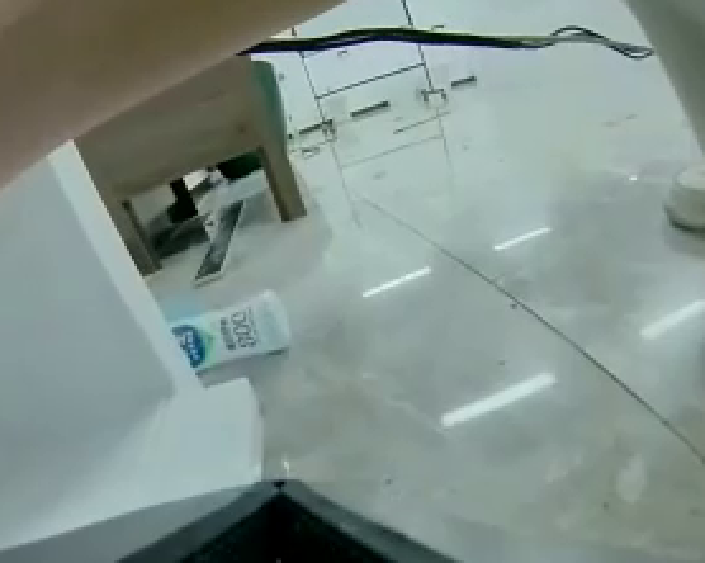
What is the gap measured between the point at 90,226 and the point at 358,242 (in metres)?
0.472

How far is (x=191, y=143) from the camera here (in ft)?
2.617

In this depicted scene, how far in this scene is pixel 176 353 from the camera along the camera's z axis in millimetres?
258

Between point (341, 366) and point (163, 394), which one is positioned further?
point (341, 366)

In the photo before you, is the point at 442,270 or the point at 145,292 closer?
the point at 145,292

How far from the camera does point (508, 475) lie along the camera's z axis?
0.215 meters

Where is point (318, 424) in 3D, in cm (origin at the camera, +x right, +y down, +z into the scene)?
(-2.5, 11.4, 29.3)

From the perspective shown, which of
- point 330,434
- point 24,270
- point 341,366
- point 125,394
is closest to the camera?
point 24,270

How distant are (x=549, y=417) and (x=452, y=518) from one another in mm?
96

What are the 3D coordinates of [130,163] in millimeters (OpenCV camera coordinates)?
(-505, -284, 772)

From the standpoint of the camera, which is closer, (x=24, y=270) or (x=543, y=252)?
(x=24, y=270)

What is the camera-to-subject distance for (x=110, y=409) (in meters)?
0.225

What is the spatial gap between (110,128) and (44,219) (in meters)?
0.723

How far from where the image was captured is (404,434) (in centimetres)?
26.4

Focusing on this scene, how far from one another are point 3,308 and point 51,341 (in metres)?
0.041

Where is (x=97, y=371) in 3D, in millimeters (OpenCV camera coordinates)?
(-170, 62, 217)

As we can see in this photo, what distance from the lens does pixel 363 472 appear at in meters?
0.243

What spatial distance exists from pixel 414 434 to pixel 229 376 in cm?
21.2

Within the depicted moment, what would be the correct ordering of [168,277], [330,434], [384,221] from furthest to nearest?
[168,277] > [384,221] > [330,434]

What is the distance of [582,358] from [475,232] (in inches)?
11.24

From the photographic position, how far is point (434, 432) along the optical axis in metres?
0.260

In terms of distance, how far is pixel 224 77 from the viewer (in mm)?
763

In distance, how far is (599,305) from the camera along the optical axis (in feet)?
1.069
